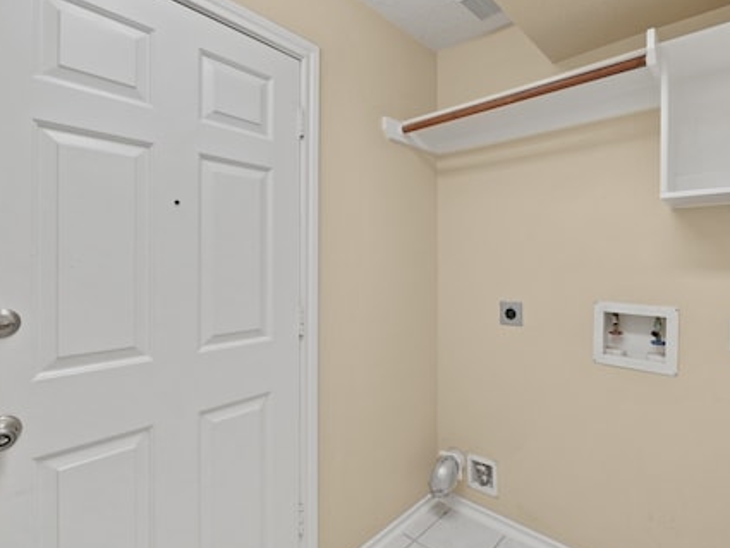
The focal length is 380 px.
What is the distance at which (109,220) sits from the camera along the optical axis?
1094mm

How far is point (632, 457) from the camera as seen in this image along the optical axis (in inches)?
56.3

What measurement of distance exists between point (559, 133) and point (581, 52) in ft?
1.12

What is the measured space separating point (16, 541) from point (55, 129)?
37.7 inches

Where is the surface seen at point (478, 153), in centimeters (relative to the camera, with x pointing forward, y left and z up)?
(184, -59, 62)

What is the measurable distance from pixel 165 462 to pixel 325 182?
1052 mm

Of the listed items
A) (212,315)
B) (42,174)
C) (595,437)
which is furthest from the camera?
(595,437)

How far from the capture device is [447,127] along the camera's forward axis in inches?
67.0

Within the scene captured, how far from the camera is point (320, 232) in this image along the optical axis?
1.55 metres

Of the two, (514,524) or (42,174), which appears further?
(514,524)

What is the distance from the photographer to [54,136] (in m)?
1.01

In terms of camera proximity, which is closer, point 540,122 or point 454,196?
point 540,122

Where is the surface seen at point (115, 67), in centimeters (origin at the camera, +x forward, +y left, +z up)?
(107, 64, 55)

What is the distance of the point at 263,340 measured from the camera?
1.41m

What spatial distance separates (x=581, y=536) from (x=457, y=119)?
1.87 meters

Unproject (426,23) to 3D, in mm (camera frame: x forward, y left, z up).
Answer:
(1742, -313, 1221)

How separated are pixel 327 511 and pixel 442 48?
7.47ft

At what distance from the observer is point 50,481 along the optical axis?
1.06m

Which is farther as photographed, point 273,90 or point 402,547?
point 402,547

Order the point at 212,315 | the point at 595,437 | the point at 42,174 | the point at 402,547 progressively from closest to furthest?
the point at 42,174 < the point at 212,315 < the point at 595,437 < the point at 402,547

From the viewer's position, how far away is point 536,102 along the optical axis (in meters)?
1.40

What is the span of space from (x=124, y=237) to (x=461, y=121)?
132 centimetres

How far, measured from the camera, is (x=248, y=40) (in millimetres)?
1312
